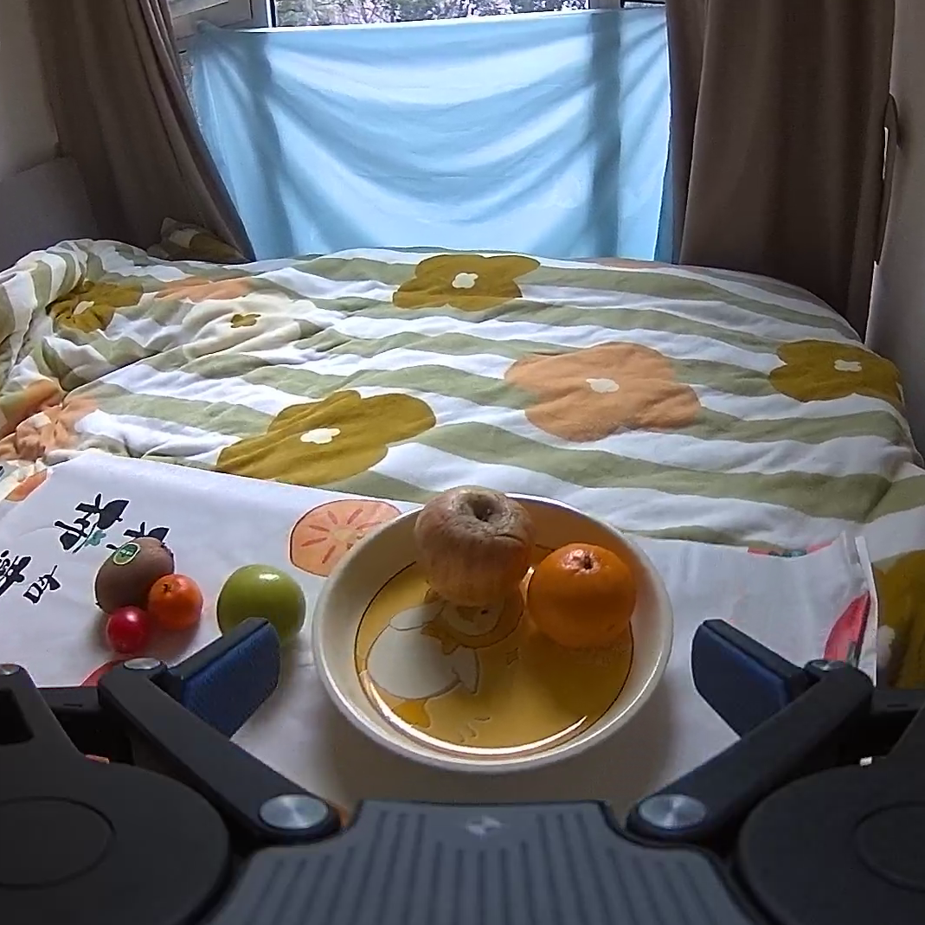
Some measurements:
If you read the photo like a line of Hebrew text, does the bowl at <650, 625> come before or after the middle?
before
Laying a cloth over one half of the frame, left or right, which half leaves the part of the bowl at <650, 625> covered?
right
